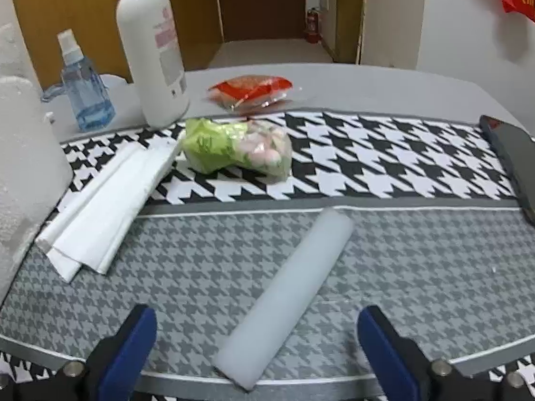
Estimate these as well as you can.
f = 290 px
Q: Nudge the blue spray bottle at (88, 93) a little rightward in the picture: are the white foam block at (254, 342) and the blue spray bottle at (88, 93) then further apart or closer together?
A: Closer together.
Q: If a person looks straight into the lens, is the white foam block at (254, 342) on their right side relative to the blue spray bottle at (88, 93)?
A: No.
